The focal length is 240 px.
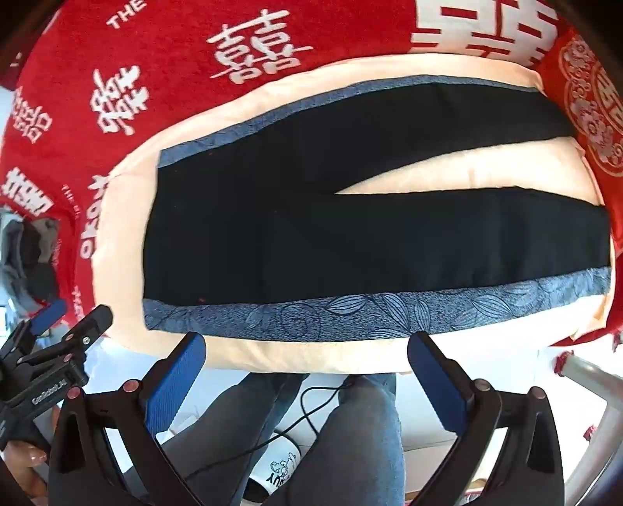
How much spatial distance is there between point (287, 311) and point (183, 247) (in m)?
0.168

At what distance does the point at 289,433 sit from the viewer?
2.469ft

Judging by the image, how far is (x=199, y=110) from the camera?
0.356 meters

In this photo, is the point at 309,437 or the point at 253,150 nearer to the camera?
the point at 253,150

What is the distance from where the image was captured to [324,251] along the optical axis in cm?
23.8

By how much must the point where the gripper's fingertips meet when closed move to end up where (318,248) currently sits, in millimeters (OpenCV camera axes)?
(10, -52, 110)

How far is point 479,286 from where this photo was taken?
0.199 m

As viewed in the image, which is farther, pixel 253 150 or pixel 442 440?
pixel 442 440

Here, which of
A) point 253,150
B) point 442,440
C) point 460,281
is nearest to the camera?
point 460,281

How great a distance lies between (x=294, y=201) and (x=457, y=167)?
19.0cm

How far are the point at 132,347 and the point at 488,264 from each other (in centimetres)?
54.9

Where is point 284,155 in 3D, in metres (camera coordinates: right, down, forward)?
(-0.029, -0.134, 0.273)

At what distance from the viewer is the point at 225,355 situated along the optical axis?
0.308 m

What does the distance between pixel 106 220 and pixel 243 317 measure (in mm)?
395

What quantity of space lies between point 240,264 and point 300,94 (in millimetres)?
258

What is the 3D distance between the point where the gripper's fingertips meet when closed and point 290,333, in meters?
0.132

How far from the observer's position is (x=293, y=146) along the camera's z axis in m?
0.271

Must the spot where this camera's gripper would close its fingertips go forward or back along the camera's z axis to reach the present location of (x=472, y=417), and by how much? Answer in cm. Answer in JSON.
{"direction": "back", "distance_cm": 8.0}

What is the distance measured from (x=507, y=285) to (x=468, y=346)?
0.268 ft

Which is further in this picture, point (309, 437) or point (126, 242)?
point (309, 437)

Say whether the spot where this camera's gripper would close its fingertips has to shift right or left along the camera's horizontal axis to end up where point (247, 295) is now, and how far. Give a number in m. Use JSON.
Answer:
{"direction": "left", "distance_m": 0.069}

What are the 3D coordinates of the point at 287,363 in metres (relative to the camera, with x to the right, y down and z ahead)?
(-0.025, 0.126, 0.286)

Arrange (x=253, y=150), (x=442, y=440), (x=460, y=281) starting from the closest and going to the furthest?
(x=460, y=281) → (x=253, y=150) → (x=442, y=440)

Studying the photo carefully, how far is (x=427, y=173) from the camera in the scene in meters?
0.226

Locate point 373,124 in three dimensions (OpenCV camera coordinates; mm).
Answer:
(80, -169, 246)

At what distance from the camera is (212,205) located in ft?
0.963

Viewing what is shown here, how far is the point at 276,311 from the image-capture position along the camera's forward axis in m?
0.255
